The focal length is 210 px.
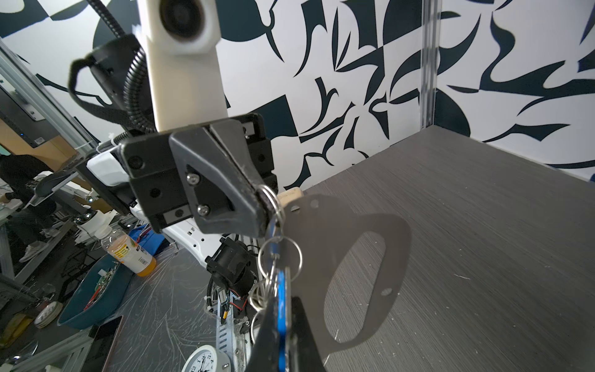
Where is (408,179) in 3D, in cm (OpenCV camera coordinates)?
(35.8, -2.2, 59.8)

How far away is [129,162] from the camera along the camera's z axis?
0.123m

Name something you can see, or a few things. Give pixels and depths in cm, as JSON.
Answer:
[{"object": "blue key", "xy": [281, 290], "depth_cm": 8.9}]

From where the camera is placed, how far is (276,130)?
26.98 inches

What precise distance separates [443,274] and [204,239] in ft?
1.581

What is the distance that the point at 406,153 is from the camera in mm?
685

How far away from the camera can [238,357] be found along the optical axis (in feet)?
1.366

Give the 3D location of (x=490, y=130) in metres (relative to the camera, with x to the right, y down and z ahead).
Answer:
(0.590, -0.154, 0.592)

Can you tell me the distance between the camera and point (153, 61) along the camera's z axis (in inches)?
4.66

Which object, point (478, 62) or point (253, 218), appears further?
point (478, 62)

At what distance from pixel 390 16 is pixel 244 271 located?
0.760 metres

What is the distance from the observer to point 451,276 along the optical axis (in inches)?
15.34

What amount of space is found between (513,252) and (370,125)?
506 mm

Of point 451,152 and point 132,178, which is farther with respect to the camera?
point 451,152

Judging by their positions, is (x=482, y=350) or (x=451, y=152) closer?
(x=482, y=350)

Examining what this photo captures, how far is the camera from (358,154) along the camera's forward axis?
0.803 metres

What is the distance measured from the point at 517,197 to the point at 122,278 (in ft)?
3.563

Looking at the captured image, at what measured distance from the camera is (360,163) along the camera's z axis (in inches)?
28.90
